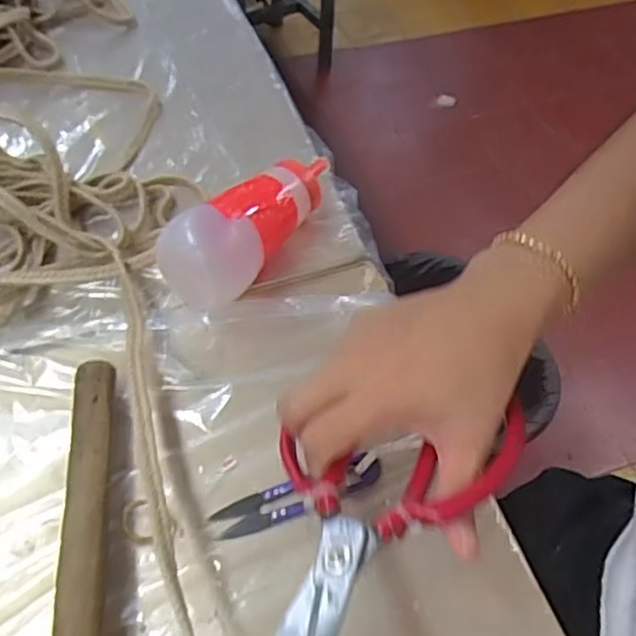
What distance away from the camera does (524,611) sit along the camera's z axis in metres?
0.36

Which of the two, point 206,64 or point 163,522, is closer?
point 163,522

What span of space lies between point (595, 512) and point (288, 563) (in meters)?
0.21

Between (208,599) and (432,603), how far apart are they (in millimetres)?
119

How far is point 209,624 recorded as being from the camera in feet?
1.13

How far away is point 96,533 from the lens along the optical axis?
344 millimetres

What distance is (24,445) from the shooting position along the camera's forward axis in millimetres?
394

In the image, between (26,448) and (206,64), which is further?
(206,64)

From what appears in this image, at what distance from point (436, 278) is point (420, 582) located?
67.9 centimetres

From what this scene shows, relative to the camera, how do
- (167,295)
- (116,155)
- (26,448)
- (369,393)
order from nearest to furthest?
(369,393), (26,448), (167,295), (116,155)

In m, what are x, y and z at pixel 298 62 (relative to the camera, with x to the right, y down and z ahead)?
(-0.056, -0.717, 1.863)

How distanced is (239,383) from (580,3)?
219.8cm

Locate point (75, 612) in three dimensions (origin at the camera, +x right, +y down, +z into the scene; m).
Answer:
(-0.115, 0.139, 0.314)

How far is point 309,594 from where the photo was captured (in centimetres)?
28.9

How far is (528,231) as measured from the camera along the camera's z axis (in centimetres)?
34.7

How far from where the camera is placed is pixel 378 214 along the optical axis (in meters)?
1.64

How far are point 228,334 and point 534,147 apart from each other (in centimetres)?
149.4

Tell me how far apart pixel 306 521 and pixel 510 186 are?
1483 mm

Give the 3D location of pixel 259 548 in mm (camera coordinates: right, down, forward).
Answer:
(-32, 127, 367)

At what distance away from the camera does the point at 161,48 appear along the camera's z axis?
2.115ft

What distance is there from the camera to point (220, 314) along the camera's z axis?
0.43 metres

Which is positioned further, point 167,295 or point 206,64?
point 206,64

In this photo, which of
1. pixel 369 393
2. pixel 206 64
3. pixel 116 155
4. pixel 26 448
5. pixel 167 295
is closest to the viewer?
pixel 369 393
